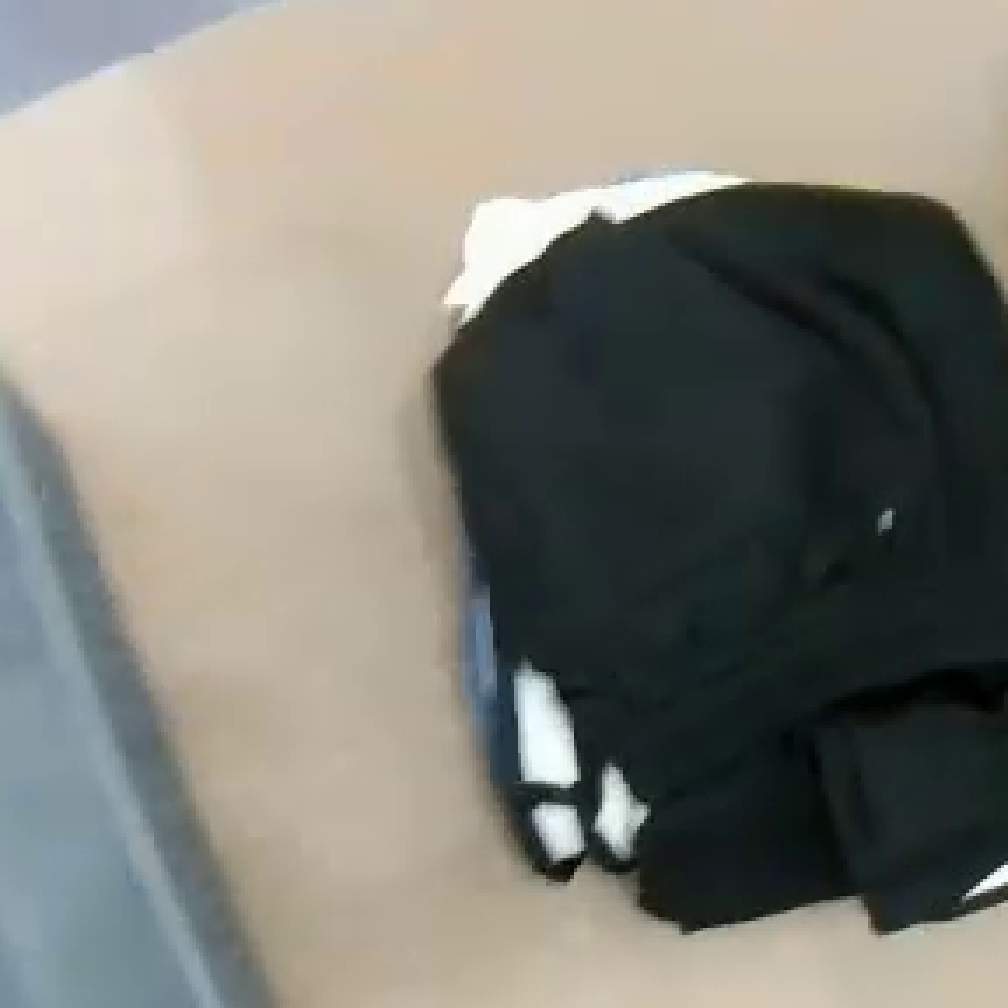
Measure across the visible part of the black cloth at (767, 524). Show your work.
Real size: about 25.0 cm
Endpoints: (675, 205), (884, 925)
Apparent size = sqrt((884 - 675)^2 + (925 - 205)^2) = 750 px
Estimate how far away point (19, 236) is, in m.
0.444
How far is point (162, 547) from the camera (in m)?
0.451
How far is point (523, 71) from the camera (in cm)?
48.1
